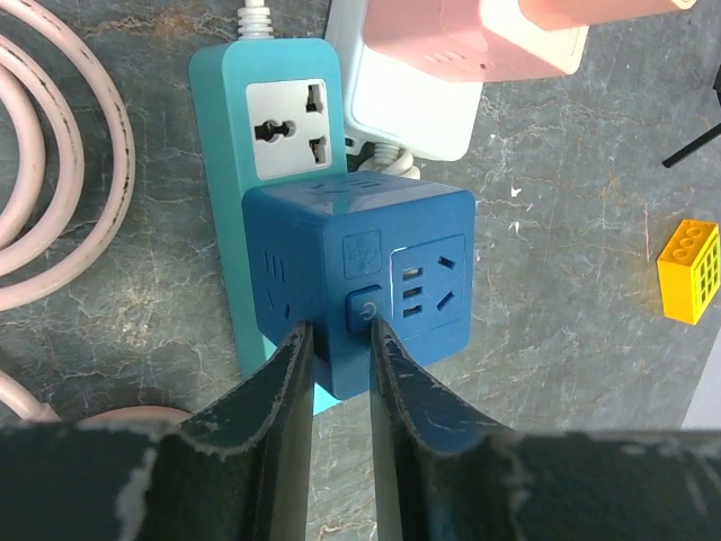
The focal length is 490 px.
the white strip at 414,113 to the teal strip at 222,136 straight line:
8.8cm
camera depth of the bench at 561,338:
42.1cm
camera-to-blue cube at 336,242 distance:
13.4cm
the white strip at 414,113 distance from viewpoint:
21.6cm
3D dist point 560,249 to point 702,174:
27.0cm
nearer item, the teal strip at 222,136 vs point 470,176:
the teal strip at 222,136
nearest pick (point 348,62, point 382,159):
point 348,62
